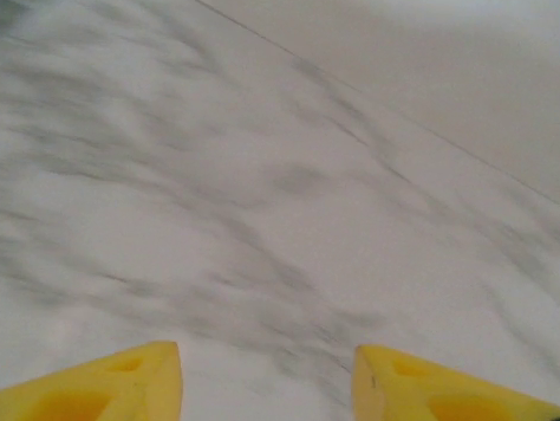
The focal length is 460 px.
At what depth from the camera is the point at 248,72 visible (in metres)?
0.342

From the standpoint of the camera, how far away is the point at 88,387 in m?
0.070

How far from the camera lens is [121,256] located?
250 mm

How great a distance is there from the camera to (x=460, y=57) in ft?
1.059

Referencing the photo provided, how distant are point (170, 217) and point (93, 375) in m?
0.201

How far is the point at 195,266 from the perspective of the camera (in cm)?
26.1

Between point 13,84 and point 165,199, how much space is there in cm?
11.6

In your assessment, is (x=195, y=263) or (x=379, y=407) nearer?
(x=379, y=407)

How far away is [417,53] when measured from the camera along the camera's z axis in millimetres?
332

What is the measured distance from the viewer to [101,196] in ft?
0.856

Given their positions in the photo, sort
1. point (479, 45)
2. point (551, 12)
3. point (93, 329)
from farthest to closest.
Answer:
point (479, 45), point (551, 12), point (93, 329)

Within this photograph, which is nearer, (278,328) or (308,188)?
(278,328)

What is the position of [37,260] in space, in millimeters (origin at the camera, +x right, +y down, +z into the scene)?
(-126, 26, 234)

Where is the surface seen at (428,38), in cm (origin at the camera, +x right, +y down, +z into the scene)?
(10.1, -11.7, 32.0)

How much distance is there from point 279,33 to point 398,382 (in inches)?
12.96

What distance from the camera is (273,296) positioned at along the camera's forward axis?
27.0cm

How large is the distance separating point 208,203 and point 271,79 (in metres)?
0.119

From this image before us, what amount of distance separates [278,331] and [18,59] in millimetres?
230

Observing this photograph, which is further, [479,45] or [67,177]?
[479,45]

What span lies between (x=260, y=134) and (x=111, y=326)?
0.526 feet

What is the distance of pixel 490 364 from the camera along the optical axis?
30.0 centimetres

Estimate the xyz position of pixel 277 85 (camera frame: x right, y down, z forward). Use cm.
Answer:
(-0.2, -9.2, 34.6)

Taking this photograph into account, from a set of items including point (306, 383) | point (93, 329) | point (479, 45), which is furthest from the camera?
point (479, 45)
